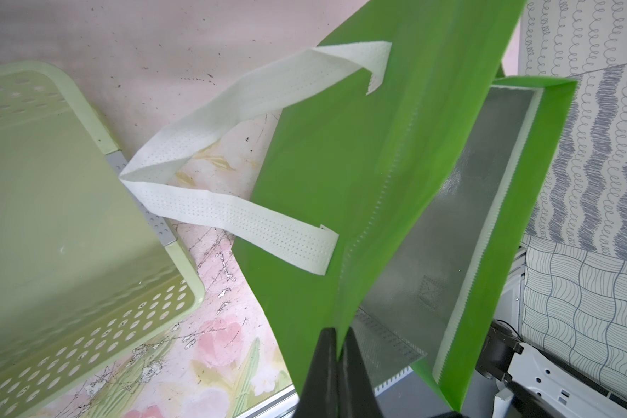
(1) Does the TCP fall short of the white strap handle at <227, 216> after 2in along its heading?
(A) Yes (B) No
Solution: A
(2) How far away along the pointing direction is the pale green lattice basket at <55, 220> from the gripper fingertips?
(A) 3.2in (B) 5.6in (C) 9.7in (D) 1.8in
Solution: B
(3) side-to-side offset of the pale green lattice basket at <55, 220> from fingertips
(A) right: 10.9in (B) left: 10.9in
Solution: B
(4) Across and up/down, how far is the white strap handle at <227, 216> from where the TCP is pointing?
(A) right: 2.5in, then up: 0.8in (B) left: 2.5in, then up: 0.8in
Solution: B
